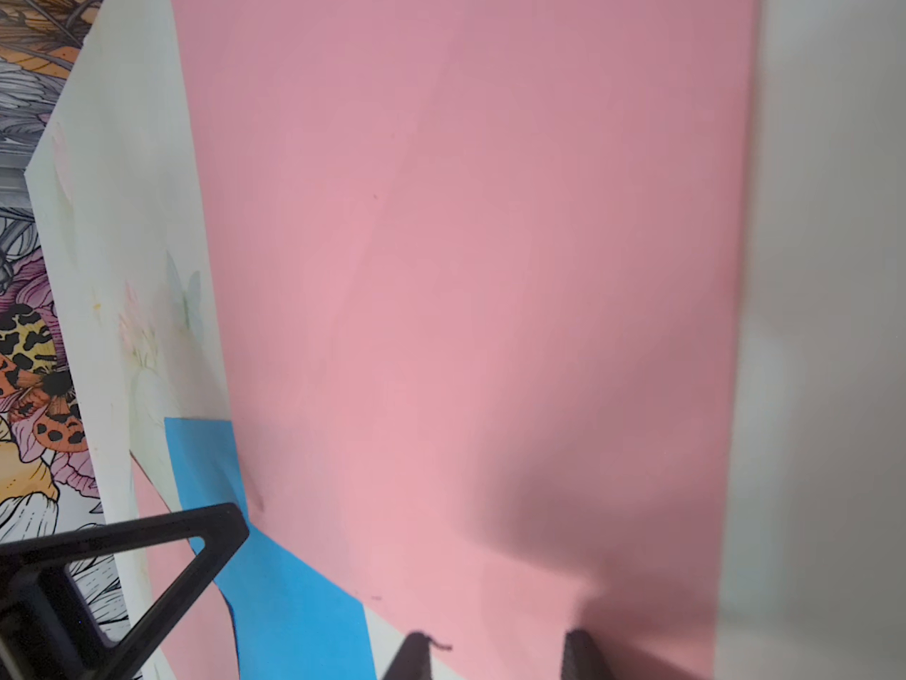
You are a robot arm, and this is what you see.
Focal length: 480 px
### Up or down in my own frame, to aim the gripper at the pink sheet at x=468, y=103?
up

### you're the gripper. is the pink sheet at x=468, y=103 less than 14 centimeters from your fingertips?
yes

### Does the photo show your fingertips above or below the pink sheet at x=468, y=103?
below

